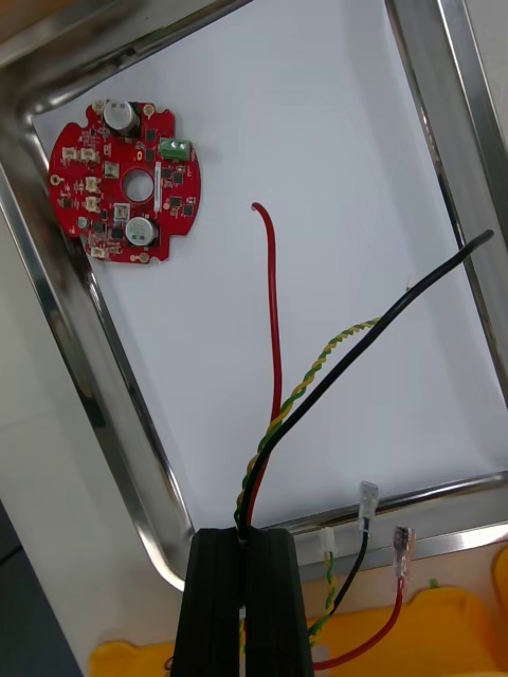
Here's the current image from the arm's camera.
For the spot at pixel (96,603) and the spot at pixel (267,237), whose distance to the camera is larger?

The spot at pixel (96,603)

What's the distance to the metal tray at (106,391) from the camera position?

~26 centimeters

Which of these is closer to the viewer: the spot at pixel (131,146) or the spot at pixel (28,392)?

The spot at pixel (131,146)

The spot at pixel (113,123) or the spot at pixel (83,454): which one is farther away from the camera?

The spot at pixel (83,454)

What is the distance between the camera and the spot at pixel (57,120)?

~25 centimeters

